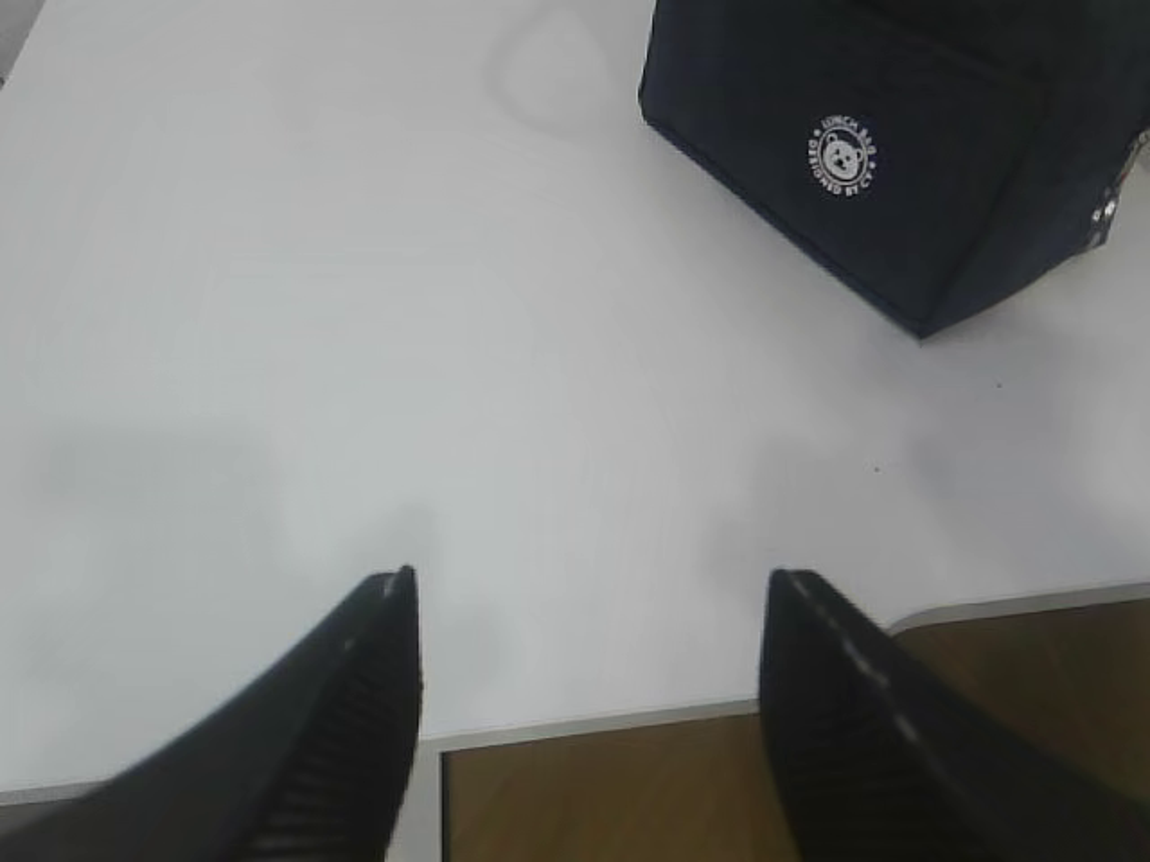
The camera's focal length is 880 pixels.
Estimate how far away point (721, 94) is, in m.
0.406
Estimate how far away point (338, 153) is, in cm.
48.0
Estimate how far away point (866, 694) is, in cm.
8.5
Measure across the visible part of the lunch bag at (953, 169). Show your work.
True span: about 18.4 cm
Opposite edges: (703, 169), (1129, 169)
Span in pixels = 1129 - 703 = 426 px
